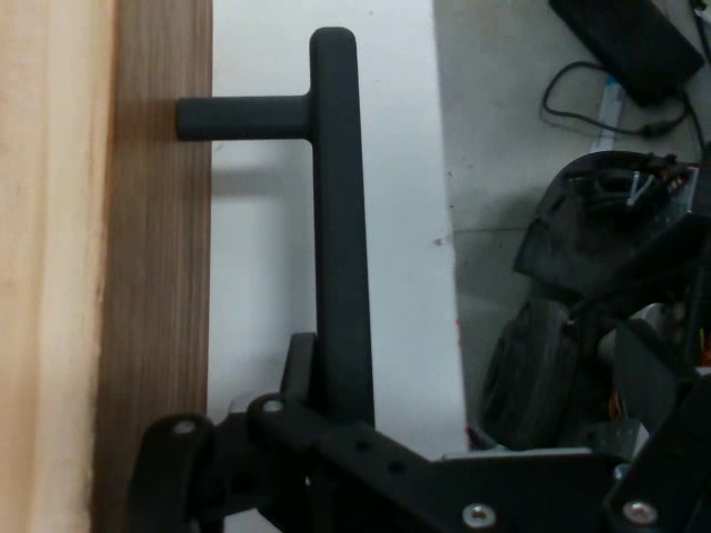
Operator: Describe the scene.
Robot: A black bar handle sticks out from a wooden surface on the left, with a black robot gripper at its lower end. A white surface lies behind it. On the right, a wheel, cables and other dark equipment can be seen on a grey floor.
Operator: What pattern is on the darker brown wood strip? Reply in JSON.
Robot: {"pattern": "wood grain"}
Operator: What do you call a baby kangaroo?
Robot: A joey
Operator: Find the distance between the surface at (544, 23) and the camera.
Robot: 0.926 meters
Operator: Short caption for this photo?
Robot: Robot gripper at a black handle
